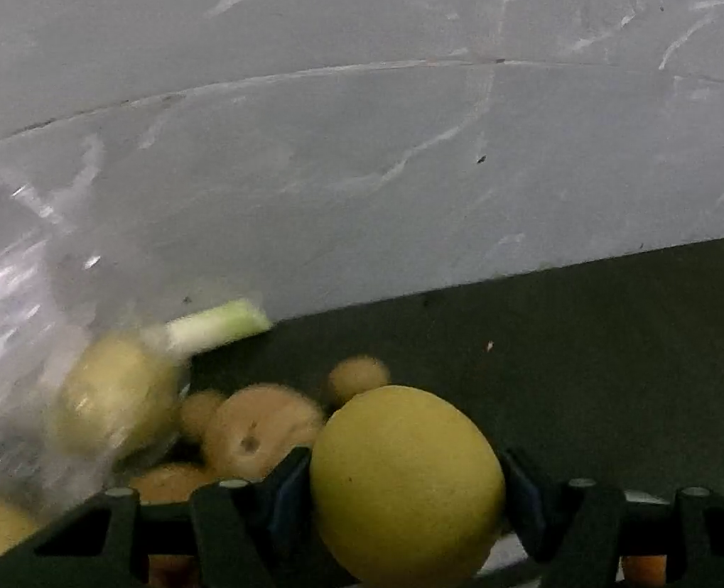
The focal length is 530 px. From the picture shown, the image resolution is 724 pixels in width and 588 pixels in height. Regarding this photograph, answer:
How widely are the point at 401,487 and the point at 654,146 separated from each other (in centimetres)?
28.0

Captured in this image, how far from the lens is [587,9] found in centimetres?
21.0

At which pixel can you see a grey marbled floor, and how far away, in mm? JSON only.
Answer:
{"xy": [403, 89], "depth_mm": 221}

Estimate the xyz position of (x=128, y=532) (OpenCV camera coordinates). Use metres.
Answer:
(-0.040, 0.039, 0.077)

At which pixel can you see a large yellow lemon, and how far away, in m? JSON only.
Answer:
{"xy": [406, 487], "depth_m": 0.110}

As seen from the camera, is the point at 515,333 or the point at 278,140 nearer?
the point at 278,140

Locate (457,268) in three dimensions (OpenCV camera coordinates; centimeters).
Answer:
(5.6, -1.5, 30.9)

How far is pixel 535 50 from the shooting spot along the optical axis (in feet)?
0.73

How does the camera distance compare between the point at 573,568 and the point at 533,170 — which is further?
the point at 533,170

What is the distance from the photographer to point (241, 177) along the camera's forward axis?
0.747 ft

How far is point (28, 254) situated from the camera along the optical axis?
19.6 centimetres

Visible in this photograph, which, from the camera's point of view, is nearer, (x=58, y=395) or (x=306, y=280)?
(x=58, y=395)

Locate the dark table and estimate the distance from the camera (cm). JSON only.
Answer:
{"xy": [651, 366], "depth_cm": 28.0}

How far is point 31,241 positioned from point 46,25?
0.09 m

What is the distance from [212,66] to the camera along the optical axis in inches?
7.42

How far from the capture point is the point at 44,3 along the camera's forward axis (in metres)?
0.14

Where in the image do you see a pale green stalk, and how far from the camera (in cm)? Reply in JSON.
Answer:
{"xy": [219, 324], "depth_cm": 27.1}

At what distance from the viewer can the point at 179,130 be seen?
203 mm

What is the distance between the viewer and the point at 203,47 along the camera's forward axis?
7.14 inches
